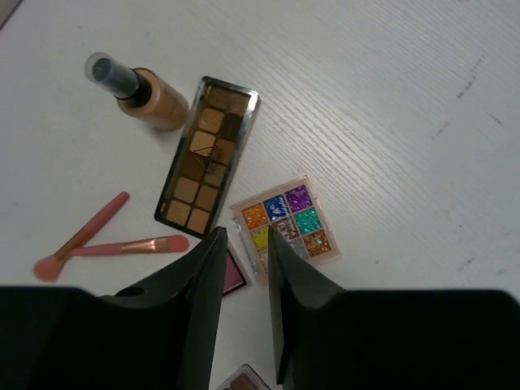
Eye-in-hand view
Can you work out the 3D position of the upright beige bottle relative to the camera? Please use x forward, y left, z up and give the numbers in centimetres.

(22.6, 7.8, 7.3)

